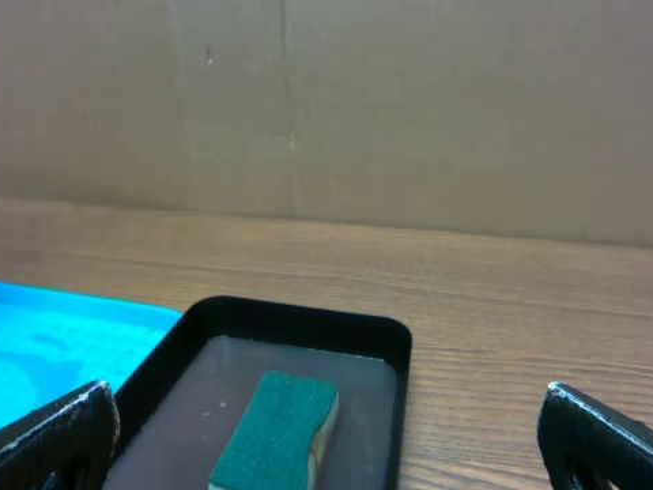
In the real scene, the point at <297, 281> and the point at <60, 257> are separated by 30 cm, point to point.
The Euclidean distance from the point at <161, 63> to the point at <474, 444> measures 57 cm.
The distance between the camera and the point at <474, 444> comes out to 30 cm.
